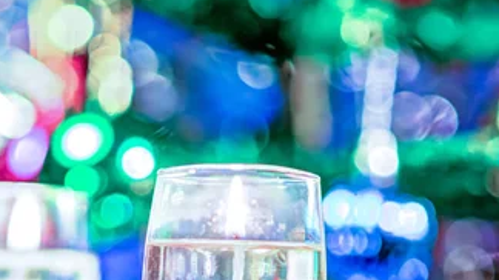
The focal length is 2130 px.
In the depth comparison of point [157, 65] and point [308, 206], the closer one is point [308, 206].
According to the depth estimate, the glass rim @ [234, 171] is 80 cm from the camera.
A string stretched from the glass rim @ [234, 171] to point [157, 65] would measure 34 cm.
